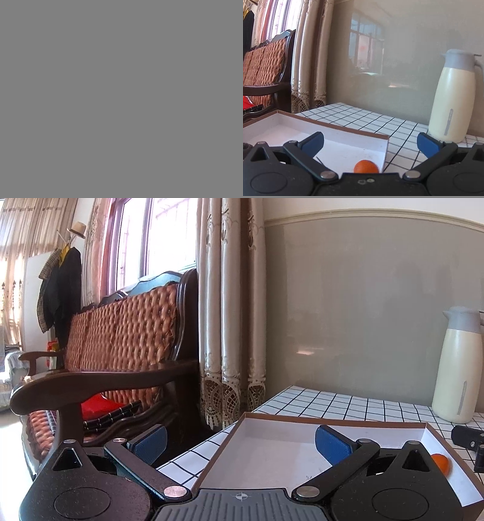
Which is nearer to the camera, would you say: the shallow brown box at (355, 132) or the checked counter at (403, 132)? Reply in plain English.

The shallow brown box is closest.

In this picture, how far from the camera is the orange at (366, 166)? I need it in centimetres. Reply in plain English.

It's roughly 20 cm from the lens.

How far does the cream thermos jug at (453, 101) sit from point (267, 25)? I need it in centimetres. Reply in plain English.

Looks like 217 cm.

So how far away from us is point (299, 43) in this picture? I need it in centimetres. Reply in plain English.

It's roughly 63 cm from the lens.

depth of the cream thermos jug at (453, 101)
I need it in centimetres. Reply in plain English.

It's 34 cm away.

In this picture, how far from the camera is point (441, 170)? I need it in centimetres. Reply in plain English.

The depth is 5 cm.

